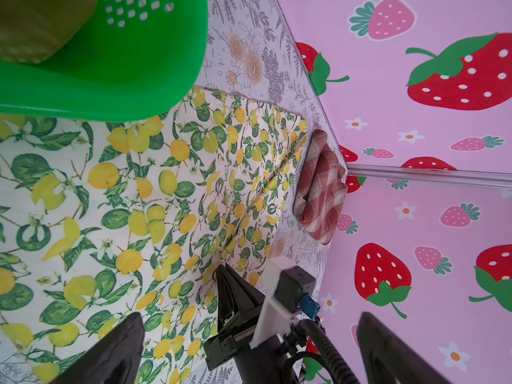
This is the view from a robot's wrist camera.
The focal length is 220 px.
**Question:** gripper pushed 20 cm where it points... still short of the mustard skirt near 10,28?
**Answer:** Nope

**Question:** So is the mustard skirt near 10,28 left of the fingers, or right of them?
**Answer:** Left

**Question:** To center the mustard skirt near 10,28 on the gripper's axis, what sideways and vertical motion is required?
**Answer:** Left by 14.1 cm, up by 11.5 cm

